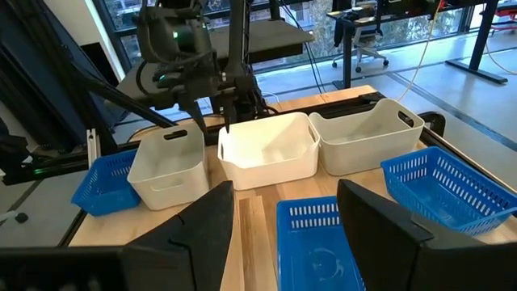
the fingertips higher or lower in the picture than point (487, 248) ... higher
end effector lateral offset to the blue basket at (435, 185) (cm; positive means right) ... 28.5
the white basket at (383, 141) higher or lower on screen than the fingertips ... higher
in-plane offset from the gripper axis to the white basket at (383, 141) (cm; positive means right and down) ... [20.3, 10.2]
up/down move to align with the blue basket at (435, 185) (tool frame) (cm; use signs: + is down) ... 16.7
